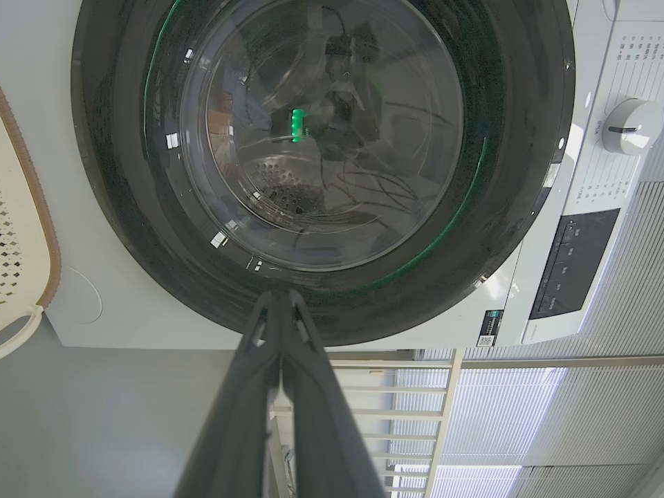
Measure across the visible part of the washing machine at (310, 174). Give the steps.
Physical size ≈ 64.5 cm
Edge pixels: (42, 174), (638, 174)
Size in pixels = 638 - 42 = 596 px
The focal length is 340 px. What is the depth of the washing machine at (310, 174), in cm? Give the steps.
Depth = focal length * physical size / size in pixels = 340 * 64.5 / 596 = 36.8 cm
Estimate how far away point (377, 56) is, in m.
0.313
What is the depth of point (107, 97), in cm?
30.3
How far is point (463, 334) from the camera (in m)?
0.433
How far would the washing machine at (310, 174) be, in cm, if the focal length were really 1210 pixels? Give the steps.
Depth = focal length * physical size / size in pixels = 1210 * 64.5 / 596 = 130.9 cm
